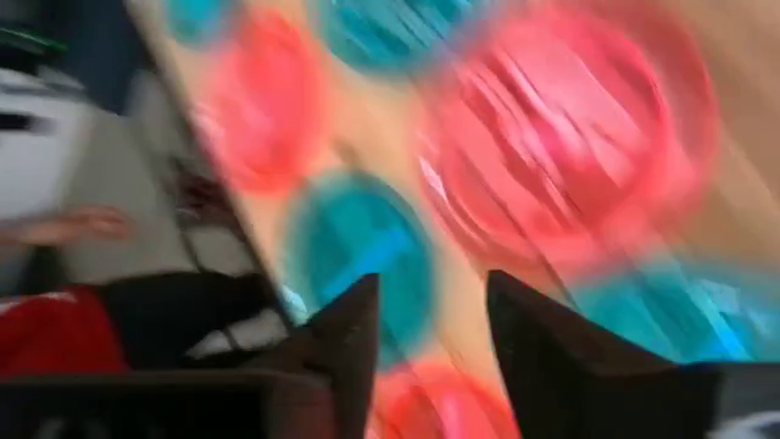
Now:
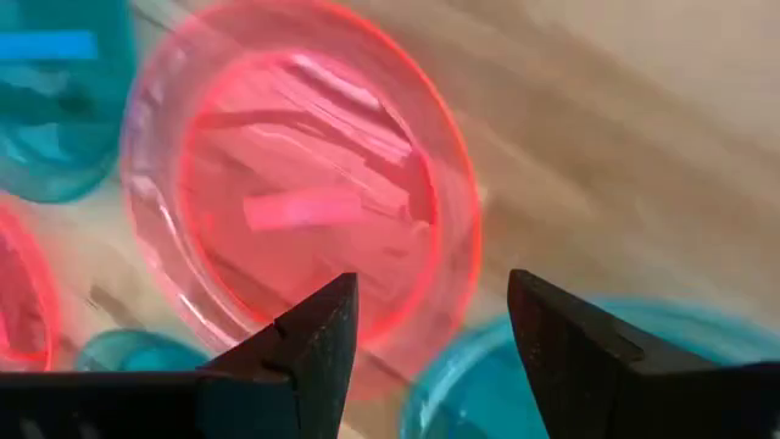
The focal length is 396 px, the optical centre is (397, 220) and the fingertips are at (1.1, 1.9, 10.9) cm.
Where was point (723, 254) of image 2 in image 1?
out of view
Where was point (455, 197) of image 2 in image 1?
[676, 171]
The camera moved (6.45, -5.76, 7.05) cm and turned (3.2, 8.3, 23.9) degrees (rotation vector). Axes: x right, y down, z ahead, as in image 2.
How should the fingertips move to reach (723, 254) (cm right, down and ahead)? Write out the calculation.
In image 1: out of view, so can't triangulate
Depth by eye ~ 11.9 cm
Right of the camera = (x - centre x) * depth / focal length = (723 - 397) * 11.9 / 396 = 9.8 cm
Down from the camera = (y - centre y) * depth / focal length = (254 - 220) * 11.9 / 396 = 1.0 cm
From the fingertips = (right, down, depth) - fingertips = (9.8, 1.0, 11.9) - (1.1, 1.9, 10.9) = (8.7, -0.9, 1.0) cm
Between the fingers? no
